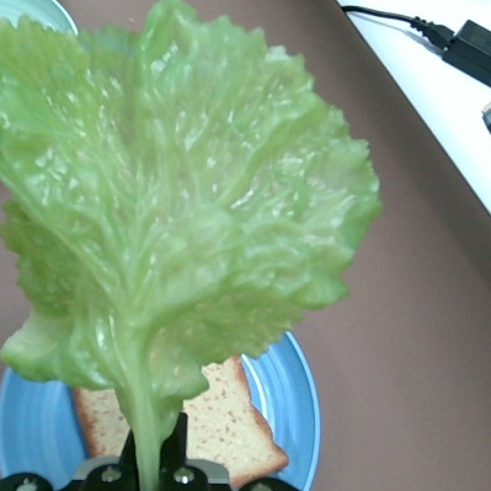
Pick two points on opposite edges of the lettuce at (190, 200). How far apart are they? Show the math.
Real size ≈ 9.9 cm
Edge pixels: (32, 311), (330, 104)
Apparent size = √((330 − 32)² + (311 − 104)²) = 363 px
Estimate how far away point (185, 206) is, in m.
0.119
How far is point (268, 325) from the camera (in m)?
0.133
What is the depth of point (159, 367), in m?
0.132
